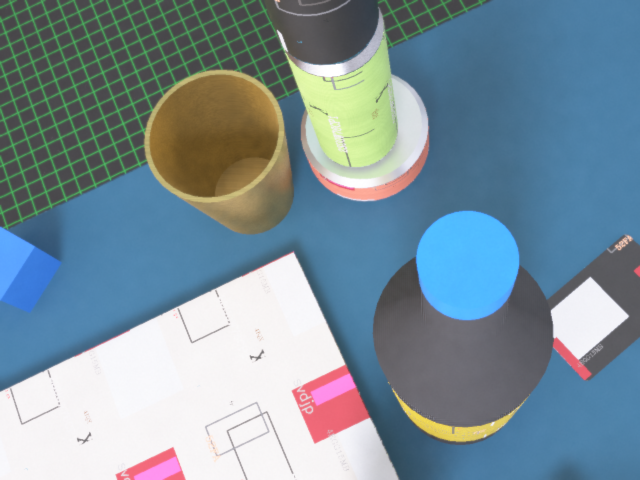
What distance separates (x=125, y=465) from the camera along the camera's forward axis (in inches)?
21.19

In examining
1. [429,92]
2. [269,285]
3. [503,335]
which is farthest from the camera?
[429,92]

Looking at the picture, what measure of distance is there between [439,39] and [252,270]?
0.213 metres

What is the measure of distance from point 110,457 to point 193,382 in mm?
71

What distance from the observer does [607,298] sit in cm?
53.6

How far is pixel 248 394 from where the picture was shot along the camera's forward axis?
0.540m

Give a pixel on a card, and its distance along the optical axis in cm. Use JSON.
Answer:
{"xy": [599, 309], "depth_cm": 53.5}

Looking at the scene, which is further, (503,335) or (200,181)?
(200,181)

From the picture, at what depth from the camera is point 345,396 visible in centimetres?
53.0

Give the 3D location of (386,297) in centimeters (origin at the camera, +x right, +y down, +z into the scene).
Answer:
(2.8, 2.4, 35.8)

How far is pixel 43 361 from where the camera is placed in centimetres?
58.0

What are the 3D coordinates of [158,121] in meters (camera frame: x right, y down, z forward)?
(-0.097, -0.071, 0.507)

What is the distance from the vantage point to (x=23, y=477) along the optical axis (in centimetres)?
54.6

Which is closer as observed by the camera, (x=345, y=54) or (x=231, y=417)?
(x=345, y=54)

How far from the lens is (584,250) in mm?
548

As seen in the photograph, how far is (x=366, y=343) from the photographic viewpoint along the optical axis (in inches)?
21.71

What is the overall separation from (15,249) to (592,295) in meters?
0.378

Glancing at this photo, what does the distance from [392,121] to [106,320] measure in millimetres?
239
